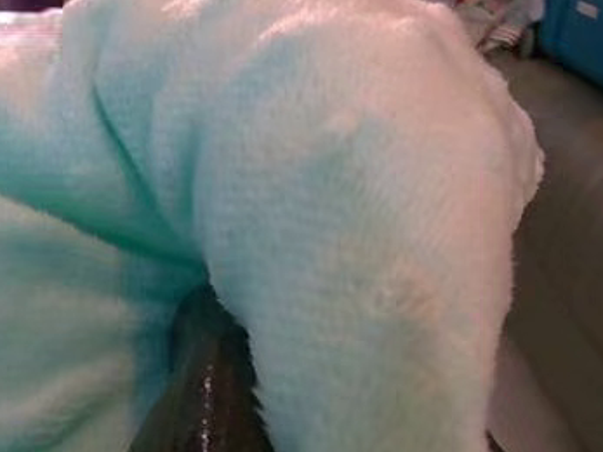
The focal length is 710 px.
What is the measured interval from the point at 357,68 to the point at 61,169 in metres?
0.05

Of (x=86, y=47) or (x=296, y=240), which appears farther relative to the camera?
(x=86, y=47)

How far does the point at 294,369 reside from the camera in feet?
0.21

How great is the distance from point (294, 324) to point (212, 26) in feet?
0.14

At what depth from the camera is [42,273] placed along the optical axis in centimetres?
9.5

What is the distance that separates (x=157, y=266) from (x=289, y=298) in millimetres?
42

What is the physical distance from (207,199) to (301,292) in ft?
0.06

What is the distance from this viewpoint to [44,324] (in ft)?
0.31

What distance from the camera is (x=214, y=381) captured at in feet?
0.22

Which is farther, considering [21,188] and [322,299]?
[21,188]

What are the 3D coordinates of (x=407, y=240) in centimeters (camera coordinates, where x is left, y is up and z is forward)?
(-0.9, -0.1, 6.3)

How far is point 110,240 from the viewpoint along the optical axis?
101 mm

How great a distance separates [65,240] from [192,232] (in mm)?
21

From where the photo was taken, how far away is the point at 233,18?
0.09 meters

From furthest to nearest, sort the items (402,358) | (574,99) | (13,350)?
(574,99) → (13,350) → (402,358)

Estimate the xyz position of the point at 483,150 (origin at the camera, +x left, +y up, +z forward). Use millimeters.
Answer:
(-17, 7, 70)

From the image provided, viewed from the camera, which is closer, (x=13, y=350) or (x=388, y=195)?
(x=388, y=195)

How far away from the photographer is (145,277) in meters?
0.10

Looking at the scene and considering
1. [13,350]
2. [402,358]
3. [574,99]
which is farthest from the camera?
[574,99]

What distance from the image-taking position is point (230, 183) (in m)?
0.07

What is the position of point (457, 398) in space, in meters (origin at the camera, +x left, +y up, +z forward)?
(-0.013, -0.014, 0.059)

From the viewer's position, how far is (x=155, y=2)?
100 millimetres
